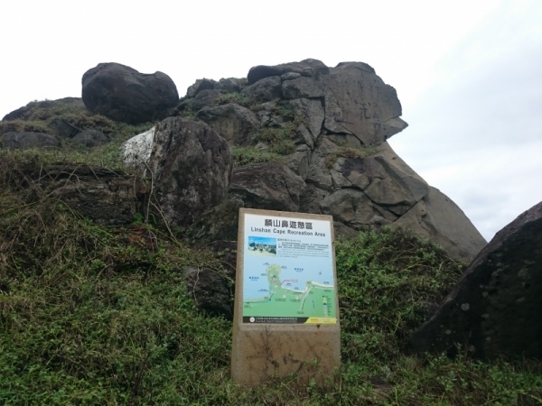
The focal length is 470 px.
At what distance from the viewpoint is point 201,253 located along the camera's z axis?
644 cm

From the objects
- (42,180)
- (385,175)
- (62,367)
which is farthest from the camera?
(385,175)

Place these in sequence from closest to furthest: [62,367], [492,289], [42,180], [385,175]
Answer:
1. [62,367]
2. [492,289]
3. [42,180]
4. [385,175]

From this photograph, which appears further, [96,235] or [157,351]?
[96,235]

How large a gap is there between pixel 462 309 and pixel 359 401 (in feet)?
5.33

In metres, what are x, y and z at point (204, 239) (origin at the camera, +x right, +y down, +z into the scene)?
(-0.98, 0.54, 6.89)

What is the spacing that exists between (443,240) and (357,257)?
485 cm

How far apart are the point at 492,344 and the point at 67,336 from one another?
4.03m

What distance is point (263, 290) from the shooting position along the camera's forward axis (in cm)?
436

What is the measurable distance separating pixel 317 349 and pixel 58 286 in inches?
114

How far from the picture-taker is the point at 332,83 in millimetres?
15250

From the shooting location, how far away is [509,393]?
3734mm

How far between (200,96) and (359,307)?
12507 mm

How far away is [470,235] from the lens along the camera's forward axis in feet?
37.2

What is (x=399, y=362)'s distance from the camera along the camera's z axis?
4.81 m

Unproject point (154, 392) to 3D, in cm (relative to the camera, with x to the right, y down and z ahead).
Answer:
(-92, 151, 373)

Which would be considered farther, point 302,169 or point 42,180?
point 302,169

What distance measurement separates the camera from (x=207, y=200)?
755 centimetres

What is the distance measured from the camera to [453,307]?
4.80 meters

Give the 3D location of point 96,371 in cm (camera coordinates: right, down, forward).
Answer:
(-144, 139, 386)

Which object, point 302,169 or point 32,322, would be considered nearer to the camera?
point 32,322

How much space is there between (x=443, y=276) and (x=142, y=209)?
446 centimetres

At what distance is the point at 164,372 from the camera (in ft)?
13.2
